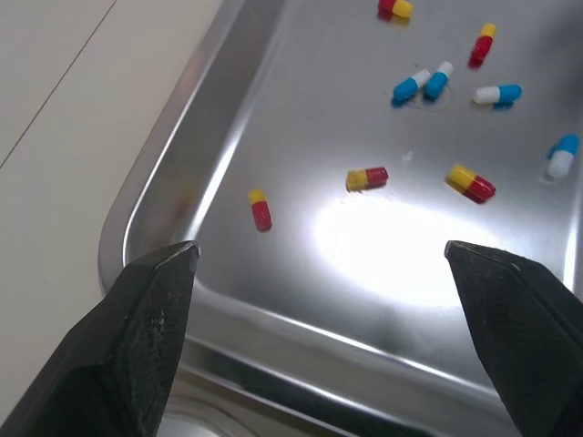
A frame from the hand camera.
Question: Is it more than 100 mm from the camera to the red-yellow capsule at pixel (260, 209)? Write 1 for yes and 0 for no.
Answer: 1

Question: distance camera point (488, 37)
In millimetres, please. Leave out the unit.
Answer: 179

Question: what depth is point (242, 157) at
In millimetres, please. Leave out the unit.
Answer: 178

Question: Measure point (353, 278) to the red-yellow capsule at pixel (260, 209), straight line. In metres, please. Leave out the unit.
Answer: 0.051

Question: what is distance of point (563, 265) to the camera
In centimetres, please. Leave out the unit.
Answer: 14.2

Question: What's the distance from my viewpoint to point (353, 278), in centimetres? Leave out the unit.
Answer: 15.1

